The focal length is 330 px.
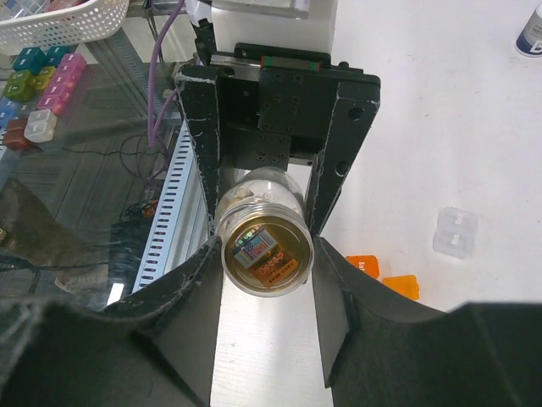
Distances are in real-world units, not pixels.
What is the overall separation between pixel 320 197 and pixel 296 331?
0.859 ft

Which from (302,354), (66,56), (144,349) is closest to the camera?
(144,349)

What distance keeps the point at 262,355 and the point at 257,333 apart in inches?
1.02

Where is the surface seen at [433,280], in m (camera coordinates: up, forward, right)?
(-0.091, 0.403, 0.198)

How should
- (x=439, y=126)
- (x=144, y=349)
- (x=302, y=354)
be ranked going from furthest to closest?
1. (x=439, y=126)
2. (x=302, y=354)
3. (x=144, y=349)

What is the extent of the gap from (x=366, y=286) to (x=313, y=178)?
112mm

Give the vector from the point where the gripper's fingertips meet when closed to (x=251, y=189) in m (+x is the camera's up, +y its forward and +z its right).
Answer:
(0.025, 0.005, -0.008)

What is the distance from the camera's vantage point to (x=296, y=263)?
14.0 cm

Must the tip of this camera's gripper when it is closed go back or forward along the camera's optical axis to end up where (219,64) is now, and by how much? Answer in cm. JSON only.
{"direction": "forward", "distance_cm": 2.0}

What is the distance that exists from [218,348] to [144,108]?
44.2cm

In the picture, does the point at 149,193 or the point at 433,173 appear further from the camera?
the point at 149,193

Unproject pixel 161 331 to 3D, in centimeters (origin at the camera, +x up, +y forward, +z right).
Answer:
(-2.3, 6.1, -2.1)

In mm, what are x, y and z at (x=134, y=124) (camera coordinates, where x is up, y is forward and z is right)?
(146, 589, -248)

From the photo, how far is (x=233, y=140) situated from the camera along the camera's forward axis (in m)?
0.214

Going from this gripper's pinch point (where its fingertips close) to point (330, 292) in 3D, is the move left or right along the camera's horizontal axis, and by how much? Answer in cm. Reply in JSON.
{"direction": "right", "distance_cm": 1.9}

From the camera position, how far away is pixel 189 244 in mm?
471

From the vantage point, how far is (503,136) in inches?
18.66

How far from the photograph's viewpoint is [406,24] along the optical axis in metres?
0.600

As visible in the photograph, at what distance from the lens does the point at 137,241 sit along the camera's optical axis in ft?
1.589

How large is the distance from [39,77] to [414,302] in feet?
2.597

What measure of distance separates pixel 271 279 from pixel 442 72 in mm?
549

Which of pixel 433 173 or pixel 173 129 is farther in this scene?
pixel 173 129

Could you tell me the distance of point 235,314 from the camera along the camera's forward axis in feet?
1.371

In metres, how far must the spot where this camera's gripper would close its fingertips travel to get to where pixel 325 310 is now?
0.047

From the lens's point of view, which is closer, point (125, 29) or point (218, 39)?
point (218, 39)

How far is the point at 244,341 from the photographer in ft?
1.320

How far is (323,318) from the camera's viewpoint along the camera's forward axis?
11.4 centimetres
